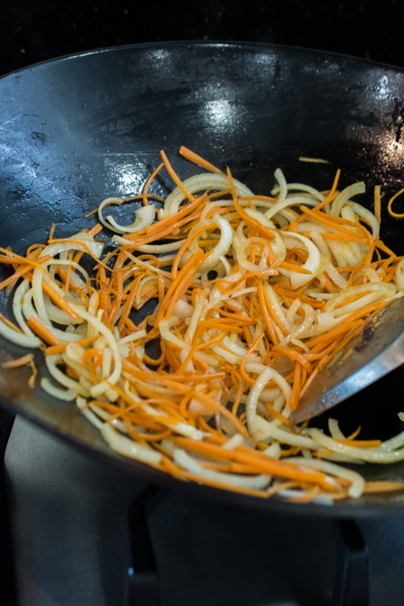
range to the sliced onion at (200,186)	43cm
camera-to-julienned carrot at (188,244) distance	39cm
